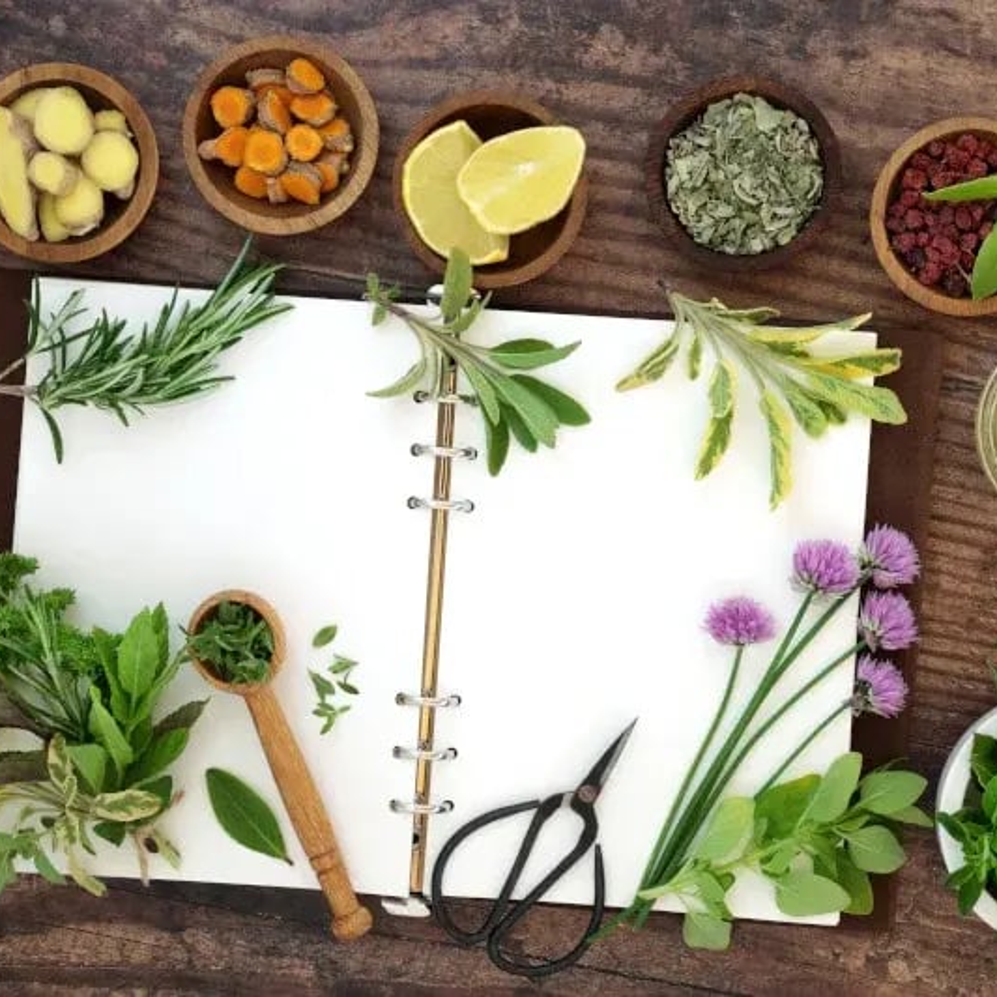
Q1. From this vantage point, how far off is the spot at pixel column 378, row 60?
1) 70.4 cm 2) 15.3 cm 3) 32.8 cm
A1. 1)

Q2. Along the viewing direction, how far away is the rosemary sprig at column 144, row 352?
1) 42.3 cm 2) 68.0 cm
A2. 2)

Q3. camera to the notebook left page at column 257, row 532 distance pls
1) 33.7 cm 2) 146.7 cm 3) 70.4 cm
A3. 3)

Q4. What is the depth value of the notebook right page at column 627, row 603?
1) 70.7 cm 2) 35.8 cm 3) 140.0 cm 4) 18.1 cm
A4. 1)

